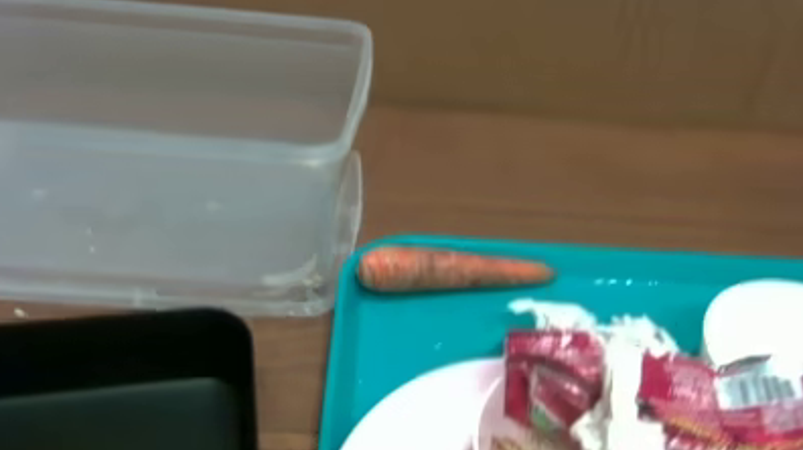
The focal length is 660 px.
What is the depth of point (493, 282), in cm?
40.0
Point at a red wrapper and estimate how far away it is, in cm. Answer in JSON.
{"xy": [747, 416], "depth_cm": 26.8}
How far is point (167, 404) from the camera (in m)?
0.320
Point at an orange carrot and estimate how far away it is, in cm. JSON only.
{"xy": [396, 268], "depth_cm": 38.0}
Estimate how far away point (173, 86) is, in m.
0.468
